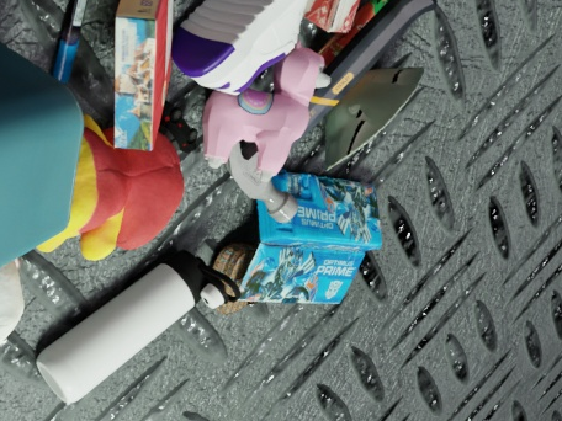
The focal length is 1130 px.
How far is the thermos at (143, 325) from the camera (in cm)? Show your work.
Edges: (45, 382), (213, 270)
Physical size across the view ≈ 23.2 cm
Size in pixels = √((213 − 45)² + (382 − 270)²) = 202 px
Distance from the camera = focal length × physical size / size in pixels = 1130 × 23.2 / 202 = 129.8 cm
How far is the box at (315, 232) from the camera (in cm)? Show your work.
Edges: (258, 237), (382, 237)
Physical size across the view ≈ 16.0 cm
Size in pixels = 382 − 258 = 124 px
Distance from the camera = focal length × physical size / size in pixels = 1130 × 16.0 / 124 = 145.8 cm
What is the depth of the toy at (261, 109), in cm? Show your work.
Edges: (318, 54), (211, 167)
Physical size across the view ≈ 17.1 cm
Size in pixels = √((318 − 211)² + (167 − 54)²) = 156 px
Distance from the camera = focal length × physical size / size in pixels = 1130 × 17.1 / 156 = 123.9 cm
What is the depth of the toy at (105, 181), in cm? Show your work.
Edges: (90, 116), (41, 252)
Physical size across the view ≈ 14.2 cm
Size in pixels = √((90 − 41)² + (252 − 116)²) = 145 px
Distance from the camera = focal length × physical size / size in pixels = 1130 × 14.2 / 145 = 110.7 cm
